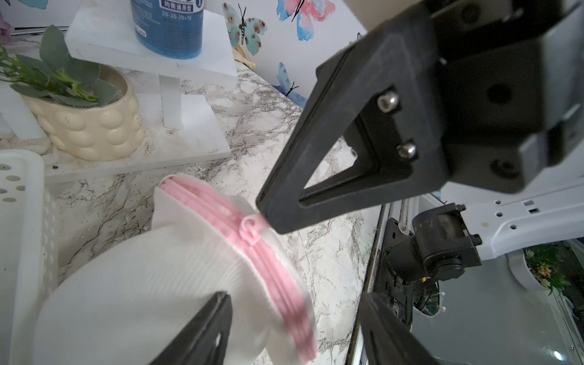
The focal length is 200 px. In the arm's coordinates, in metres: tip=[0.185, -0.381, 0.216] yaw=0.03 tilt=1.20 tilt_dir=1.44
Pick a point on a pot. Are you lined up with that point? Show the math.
Pot: at (92, 126)
Spot straight below the gripper: (294, 302)
Offset right in the image ≈ -0.201 m
Offset up in the image ≈ 0.175 m
Image right, in the arm's axes = (cos(yaw), sin(yaw)) = (cos(0.03), sin(0.03)) = (1.000, 0.030)
Image up, in the arm's axes = (-sin(yaw), cos(yaw)) = (-0.030, 1.000)
Move = offset right × image right + offset up × image up = -0.201 × (1.000, 0.030) + 0.175 × (-0.030, 1.000) = (-0.206, 0.169) m
Goal = tip + move = (0.185, -0.381) + (-0.206, 0.169) = (-0.021, -0.212) m
Distance to move = √((-0.206)² + 0.169²) = 0.266 m
Lined up (within 0.02 m)? 0.266 ≥ 0.02, so no
